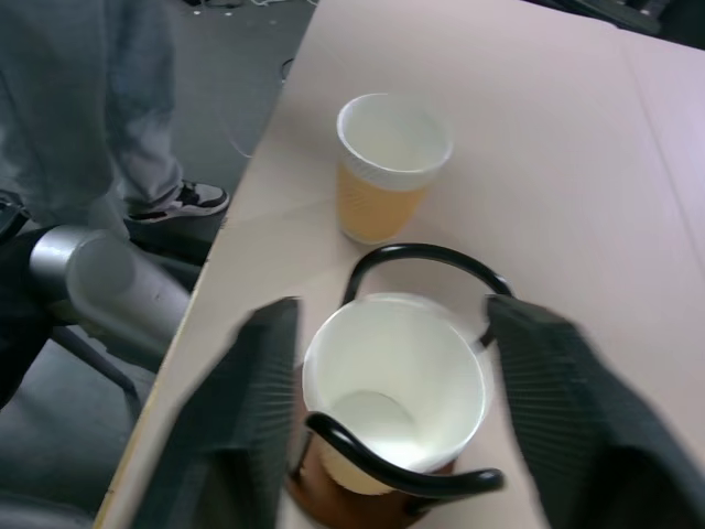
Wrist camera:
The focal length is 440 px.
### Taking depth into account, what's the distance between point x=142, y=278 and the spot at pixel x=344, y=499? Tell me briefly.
About 304 mm, straight-line.

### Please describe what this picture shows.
The picture shows a gripper above a pale table with two open paper cups, one of them between its dark fingers and curved black bars, while a person's legs and shoe are visible at the left.

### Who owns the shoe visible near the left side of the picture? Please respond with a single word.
Unknown

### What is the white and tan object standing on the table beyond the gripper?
A paper cup

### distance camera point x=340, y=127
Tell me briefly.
Estimated at 259 mm.

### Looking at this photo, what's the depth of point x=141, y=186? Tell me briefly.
Estimated at 1078 mm.

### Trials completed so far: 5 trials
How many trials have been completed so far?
So far, 5 trials have been completed.

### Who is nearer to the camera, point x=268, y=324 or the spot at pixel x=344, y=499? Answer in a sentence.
The nearer one is point x=268, y=324.

